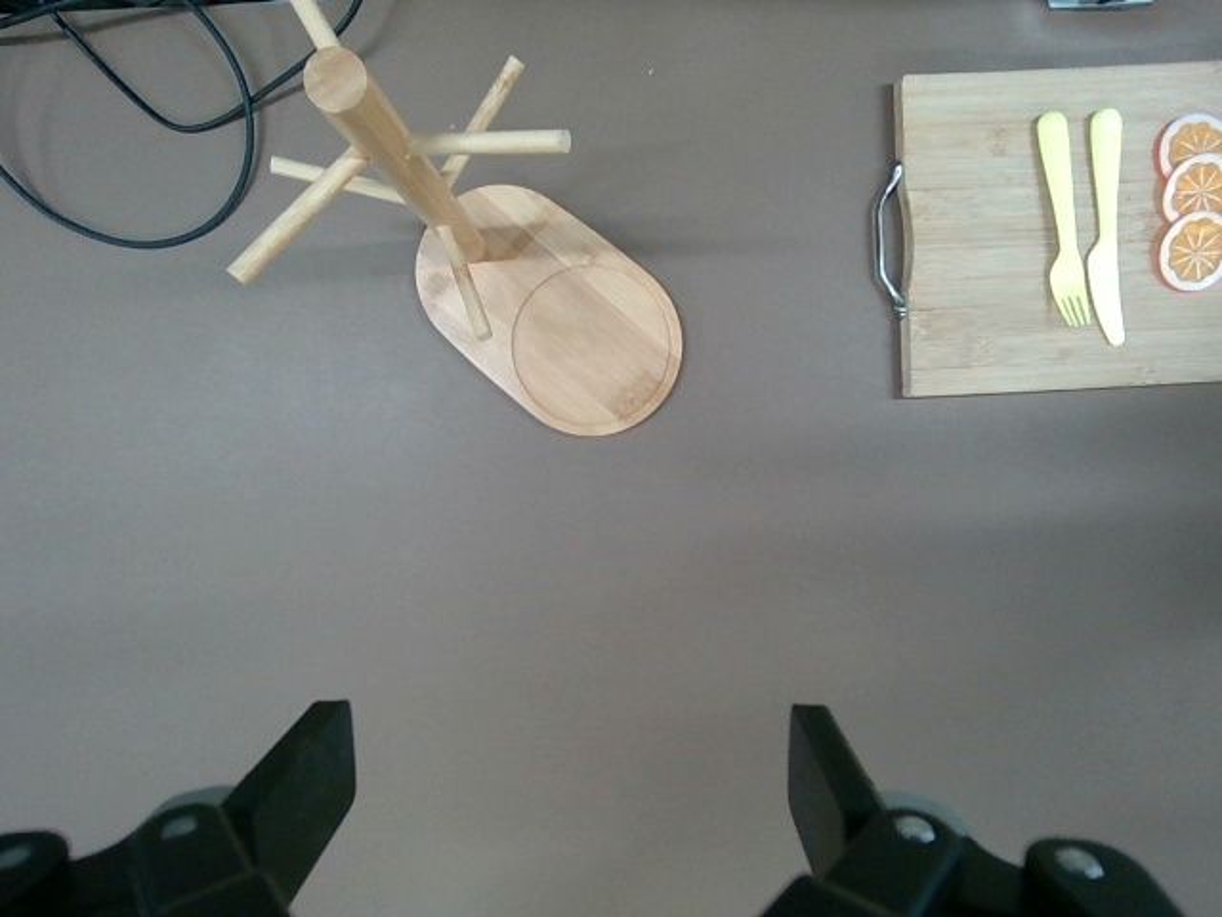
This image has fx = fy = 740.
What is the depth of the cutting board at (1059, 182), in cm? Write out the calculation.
True span: about 24.0 cm
Edges: (1057, 68), (1065, 389)
Span in pixels = sqrt((1065 - 1057)^2 + (389 - 68)^2) = 321 px
Distance = focal length * true span / span in pixels = 740 * 24.0 / 321 = 55.3 cm
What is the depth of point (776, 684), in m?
0.59
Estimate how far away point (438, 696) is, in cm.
58.7
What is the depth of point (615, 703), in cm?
59.1
